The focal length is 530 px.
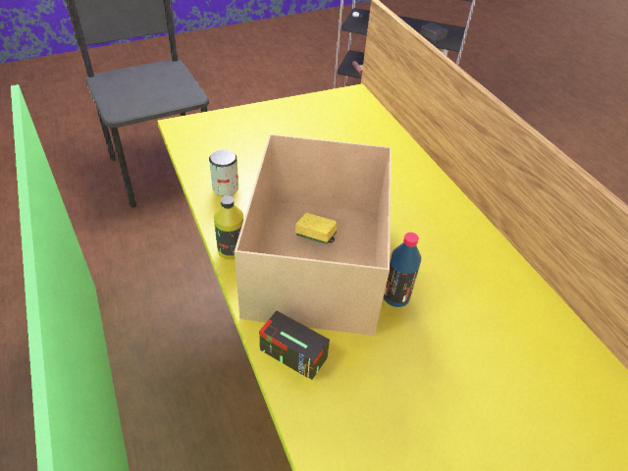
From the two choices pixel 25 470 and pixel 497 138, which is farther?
pixel 25 470

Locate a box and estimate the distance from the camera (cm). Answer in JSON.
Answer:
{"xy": [293, 344], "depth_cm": 105.9}

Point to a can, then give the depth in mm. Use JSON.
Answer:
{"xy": [224, 172], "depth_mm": 1403}

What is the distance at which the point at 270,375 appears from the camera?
3.573 ft

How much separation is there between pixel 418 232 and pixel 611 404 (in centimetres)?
58.3

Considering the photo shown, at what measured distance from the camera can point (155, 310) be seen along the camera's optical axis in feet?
6.696

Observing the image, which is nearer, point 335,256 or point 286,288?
point 286,288

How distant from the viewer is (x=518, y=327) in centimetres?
120.7

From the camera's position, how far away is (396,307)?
1.228 metres

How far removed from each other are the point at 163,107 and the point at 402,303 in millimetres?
1454

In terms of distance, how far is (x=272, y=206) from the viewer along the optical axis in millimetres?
1444

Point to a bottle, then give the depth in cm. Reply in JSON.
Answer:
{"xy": [228, 227], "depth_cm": 122.5}

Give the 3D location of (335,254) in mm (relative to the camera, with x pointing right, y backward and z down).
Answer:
(53, -1331, 48)

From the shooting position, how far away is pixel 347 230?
1.395m

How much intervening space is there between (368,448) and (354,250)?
19.81 inches

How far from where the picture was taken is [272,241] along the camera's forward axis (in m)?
1.351

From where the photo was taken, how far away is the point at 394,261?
3.743 feet

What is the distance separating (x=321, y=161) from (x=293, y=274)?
39.6 cm

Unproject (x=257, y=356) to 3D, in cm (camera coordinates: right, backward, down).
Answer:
(-11.9, -111.8, 25.5)
